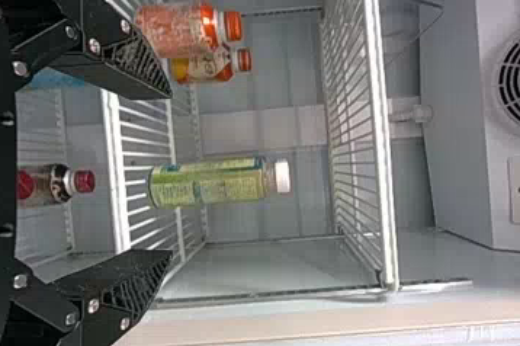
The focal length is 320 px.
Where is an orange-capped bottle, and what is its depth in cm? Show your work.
Pixel: (206, 69)
Edge pixels: (171, 67), (251, 61)
Span in the image = √((251 − 171)² + (67 − 61)²) = 80 px
Physical span ≈ 13.0 cm
Depth = focal length × physical span / span in the image = 320 × 13.0 / 80 = 52.0 cm
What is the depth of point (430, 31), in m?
0.59
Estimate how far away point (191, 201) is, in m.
0.40
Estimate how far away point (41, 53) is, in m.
0.10
